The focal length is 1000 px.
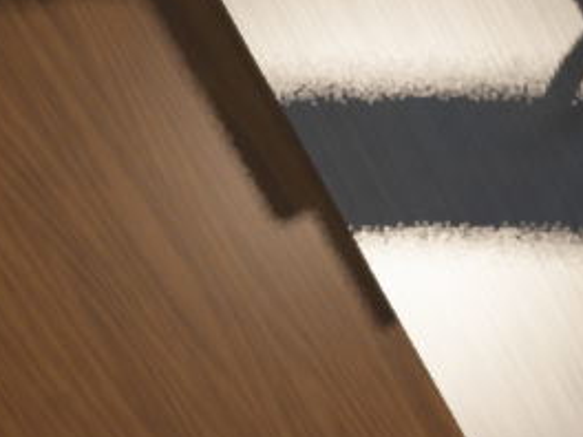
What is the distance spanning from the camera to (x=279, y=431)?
47.55 inches

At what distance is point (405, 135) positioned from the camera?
346 mm

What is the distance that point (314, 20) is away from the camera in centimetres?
33.7

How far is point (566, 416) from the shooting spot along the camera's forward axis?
368 millimetres

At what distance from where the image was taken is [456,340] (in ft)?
1.181

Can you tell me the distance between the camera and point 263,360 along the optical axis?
1.191 metres

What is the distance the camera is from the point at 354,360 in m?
1.199
